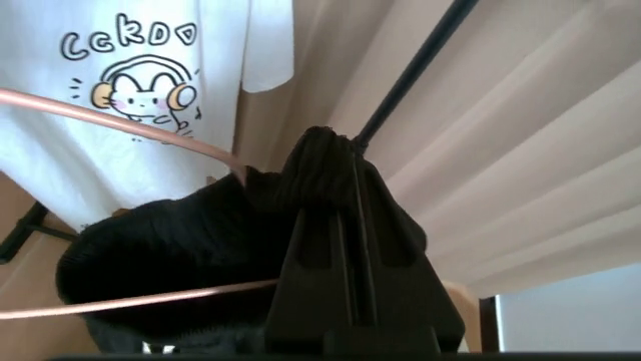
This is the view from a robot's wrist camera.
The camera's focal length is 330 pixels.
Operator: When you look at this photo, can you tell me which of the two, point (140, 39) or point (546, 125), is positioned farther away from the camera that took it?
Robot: Point (546, 125)
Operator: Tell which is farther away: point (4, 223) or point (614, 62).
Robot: Point (4, 223)
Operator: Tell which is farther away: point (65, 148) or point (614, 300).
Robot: Point (614, 300)
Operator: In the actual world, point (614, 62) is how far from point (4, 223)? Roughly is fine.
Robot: 156 cm
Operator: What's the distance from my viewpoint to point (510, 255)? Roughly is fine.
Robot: 109 cm
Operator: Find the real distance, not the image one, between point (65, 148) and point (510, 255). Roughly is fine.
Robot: 126 cm
